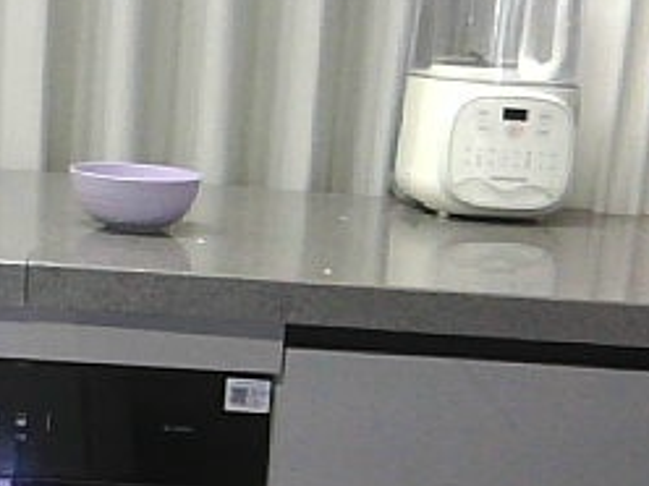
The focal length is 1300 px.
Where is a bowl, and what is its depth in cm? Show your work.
Pixel: (137, 194)
Edges: (79, 198), (194, 198)
Span in the image = 194 - 79 = 115 px
Physical span ~ 11.3 cm
Depth = focal length * physical span / span in the image = 1300 * 11.3 / 115 = 127.7 cm
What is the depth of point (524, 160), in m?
1.538
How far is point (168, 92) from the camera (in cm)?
175.1
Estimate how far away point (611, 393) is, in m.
1.167
